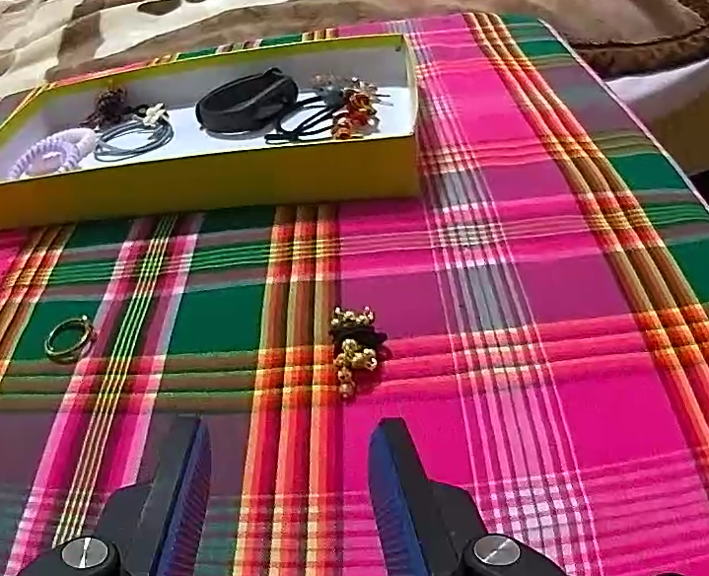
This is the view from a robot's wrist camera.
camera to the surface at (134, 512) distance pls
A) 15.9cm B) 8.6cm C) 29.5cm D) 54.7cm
B
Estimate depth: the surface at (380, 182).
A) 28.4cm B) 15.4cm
A
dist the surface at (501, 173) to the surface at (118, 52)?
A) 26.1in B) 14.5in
A
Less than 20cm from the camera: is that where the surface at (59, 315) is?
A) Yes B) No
B
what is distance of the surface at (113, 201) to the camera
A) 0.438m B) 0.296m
B
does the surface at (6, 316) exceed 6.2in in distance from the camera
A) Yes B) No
A
